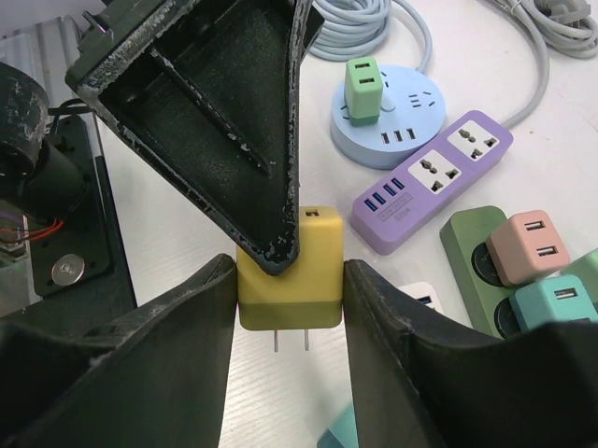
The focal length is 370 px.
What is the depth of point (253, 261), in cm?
13.2
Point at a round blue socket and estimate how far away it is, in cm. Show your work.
Pixel: (414, 107)
Edges: (339, 147), (428, 78)
Span in the image = sqrt((428 - 339)^2 + (147 - 78)^2) = 113 px
True span: about 11.3 cm
Depth = focal length * true span / span in the image = 370 * 11.3 / 113 = 37.0 cm
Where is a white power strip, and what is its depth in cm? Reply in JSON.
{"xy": [422, 291], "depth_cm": 27.1}
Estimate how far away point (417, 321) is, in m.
0.082
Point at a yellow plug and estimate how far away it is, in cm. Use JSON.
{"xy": [302, 298], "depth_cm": 13.5}
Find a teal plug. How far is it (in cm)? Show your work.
Pixel: (555, 299)
Edges: (512, 306), (589, 297)
Span in the image = sqrt((589 - 512)^2 + (306 - 297)^2) = 78 px
True span: about 4.6 cm
Depth = focal length * true span / span in the image = 370 * 4.6 / 78 = 21.8 cm
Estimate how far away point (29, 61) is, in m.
0.464
